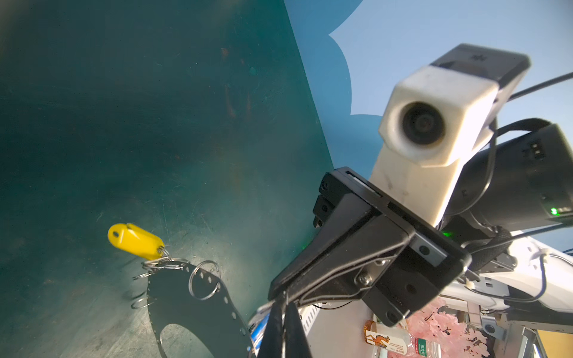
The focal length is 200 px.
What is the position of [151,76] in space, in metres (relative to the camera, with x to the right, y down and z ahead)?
(-0.173, -0.153, 0.267)

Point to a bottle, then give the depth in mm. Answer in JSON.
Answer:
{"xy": [387, 339], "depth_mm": 648}

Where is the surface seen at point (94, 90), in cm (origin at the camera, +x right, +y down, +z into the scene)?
(-20.6, -11.2, 22.0)

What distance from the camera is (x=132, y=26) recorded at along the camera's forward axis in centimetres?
25.6

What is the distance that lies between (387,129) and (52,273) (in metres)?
0.292

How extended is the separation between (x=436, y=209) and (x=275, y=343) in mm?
110

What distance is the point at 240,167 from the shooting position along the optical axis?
363 millimetres

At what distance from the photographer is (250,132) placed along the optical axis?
15.50 inches

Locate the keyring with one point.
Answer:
[205,280]

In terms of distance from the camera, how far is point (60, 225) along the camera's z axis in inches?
7.52

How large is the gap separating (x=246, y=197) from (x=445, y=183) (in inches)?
11.97

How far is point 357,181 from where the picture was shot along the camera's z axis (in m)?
0.153

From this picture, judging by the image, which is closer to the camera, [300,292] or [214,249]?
[300,292]

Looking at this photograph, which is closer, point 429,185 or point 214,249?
point 429,185

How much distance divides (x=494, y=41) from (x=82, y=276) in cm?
77.3

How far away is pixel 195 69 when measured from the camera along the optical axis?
31.5cm

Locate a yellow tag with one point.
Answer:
(134, 240)

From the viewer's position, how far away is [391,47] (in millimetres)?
510

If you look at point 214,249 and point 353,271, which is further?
point 214,249

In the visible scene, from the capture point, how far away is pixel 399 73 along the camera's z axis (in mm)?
522
